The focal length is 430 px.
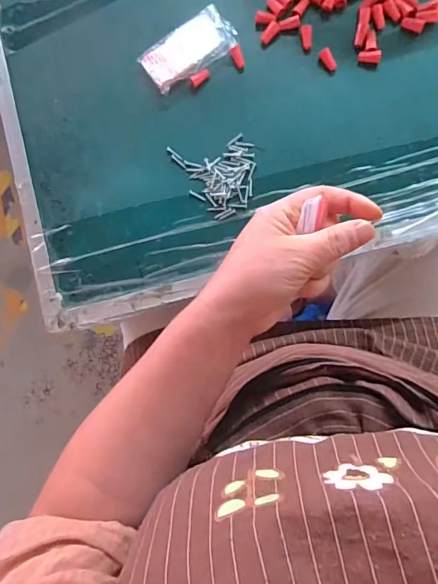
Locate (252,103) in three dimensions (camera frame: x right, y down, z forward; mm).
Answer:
(37, -210, 469)

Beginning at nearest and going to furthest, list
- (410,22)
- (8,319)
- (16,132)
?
1. (410,22)
2. (16,132)
3. (8,319)

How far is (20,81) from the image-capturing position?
1.627 feet

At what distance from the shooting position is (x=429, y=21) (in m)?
0.447

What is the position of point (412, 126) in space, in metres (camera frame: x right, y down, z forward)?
(0.202, -0.174, 0.451)

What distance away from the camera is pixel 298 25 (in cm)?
46.0

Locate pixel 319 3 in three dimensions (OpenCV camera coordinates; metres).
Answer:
(0.109, -0.315, 0.455)

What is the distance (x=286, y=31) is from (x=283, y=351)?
0.348m

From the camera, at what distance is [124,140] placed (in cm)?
47.9

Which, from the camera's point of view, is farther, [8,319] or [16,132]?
[8,319]

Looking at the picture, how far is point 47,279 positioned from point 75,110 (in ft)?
0.666

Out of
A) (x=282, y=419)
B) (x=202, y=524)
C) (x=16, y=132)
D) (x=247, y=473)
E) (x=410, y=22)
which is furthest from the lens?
(x=16, y=132)

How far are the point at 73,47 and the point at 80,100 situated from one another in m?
0.066

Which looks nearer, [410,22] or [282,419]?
[282,419]

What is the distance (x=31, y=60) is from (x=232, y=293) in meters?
0.419

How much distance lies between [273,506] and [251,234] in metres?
0.169

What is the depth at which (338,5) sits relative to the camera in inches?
17.96

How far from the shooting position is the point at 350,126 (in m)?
0.460

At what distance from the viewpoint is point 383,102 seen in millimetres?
457

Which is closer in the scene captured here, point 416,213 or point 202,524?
point 202,524

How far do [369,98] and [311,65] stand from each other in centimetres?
7.3

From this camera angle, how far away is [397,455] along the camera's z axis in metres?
0.241

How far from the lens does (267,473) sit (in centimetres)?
23.9
